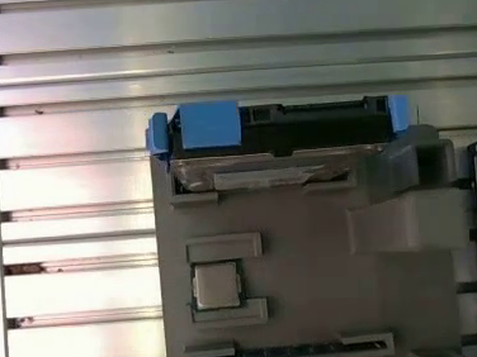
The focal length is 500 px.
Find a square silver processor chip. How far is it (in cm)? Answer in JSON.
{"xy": [217, 285], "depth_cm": 35.9}
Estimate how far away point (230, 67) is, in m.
0.39
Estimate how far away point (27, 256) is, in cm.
37.5
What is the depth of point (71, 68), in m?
0.38
